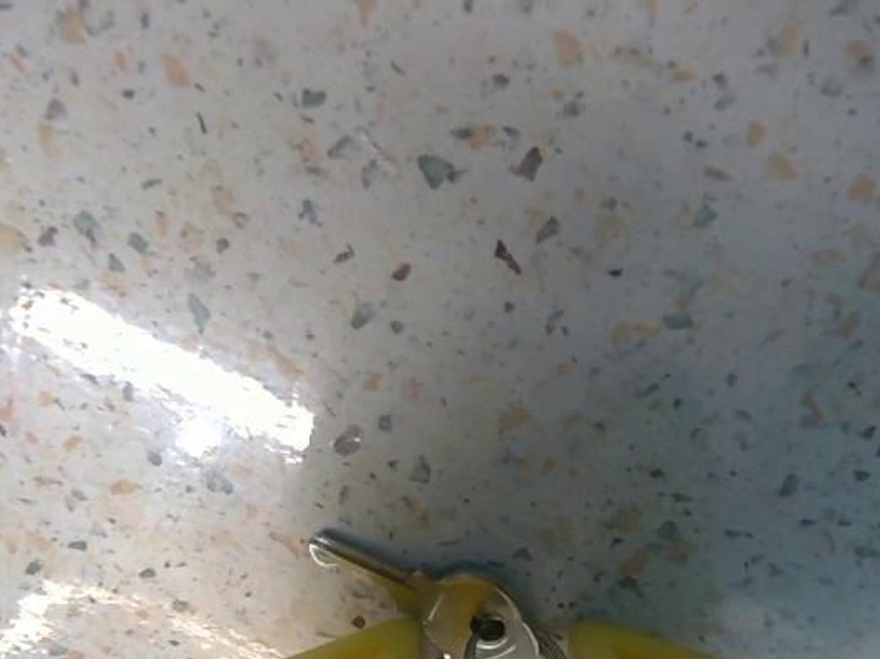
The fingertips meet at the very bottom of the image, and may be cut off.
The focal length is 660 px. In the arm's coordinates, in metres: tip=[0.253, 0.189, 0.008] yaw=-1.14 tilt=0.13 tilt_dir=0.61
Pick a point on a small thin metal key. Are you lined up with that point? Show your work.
Small thin metal key: pixel (392, 576)
Spot straight below the gripper: (495, 651)
Gap right in the image ≈ -0.014 m
Gap up in the image ≈ 0.013 m
Image right, in the arm's axes = (cos(yaw), sin(yaw)) = (cos(-1.14), sin(-1.14)) = (0.418, -0.909)
Image up, in the arm's axes = (-sin(yaw), cos(yaw)) = (0.909, 0.418)
Move = gap right * image right + gap up * image up = -0.014 * (0.418, -0.909) + 0.013 * (0.909, 0.418) = (0.006, 0.018) m
Goal = tip + move = (0.253, 0.189) + (0.006, 0.018) = (0.259, 0.207) m
Distance to move = sqrt(0.006^2 + 0.018^2) = 0.019 m
Lined up (within 0.02 m)? 0.019 < 0.02, so yes
